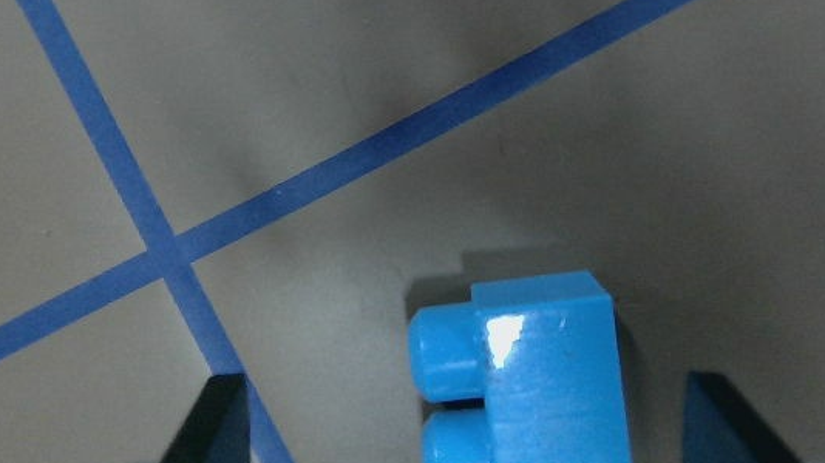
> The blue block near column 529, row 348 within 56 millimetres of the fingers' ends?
Yes.
